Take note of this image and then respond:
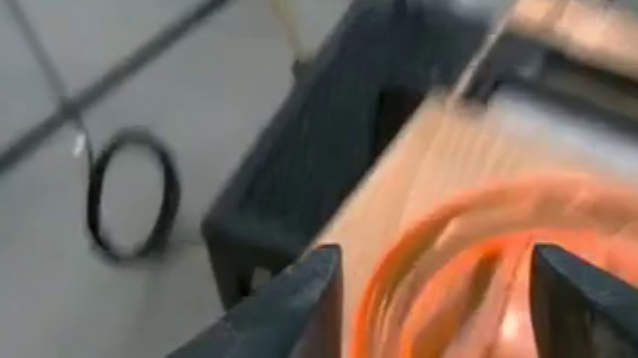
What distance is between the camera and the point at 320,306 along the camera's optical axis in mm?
81

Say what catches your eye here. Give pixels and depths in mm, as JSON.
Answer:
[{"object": "orange plate", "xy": [505, 347], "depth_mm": 205}]

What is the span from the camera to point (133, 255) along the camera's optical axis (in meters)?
1.463

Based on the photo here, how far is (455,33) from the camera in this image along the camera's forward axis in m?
1.002

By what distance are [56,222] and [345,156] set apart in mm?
1001

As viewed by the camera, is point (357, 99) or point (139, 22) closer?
point (357, 99)

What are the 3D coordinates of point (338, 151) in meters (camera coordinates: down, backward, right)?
(-0.038, -0.841, 0.028)

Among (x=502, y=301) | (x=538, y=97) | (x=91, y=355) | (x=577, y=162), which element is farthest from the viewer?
(x=91, y=355)

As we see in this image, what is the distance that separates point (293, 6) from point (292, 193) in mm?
1418

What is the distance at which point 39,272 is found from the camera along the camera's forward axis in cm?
148.2

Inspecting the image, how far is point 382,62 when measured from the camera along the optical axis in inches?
37.83

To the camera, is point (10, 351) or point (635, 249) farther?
point (10, 351)

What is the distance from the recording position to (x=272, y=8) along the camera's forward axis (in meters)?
2.071

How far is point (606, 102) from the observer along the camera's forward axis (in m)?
0.503

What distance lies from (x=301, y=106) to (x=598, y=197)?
26.49 inches

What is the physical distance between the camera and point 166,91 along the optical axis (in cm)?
181.8

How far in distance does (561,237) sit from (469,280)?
4.5 cm

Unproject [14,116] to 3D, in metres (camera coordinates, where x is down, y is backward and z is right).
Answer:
(-0.172, -1.794, -0.826)
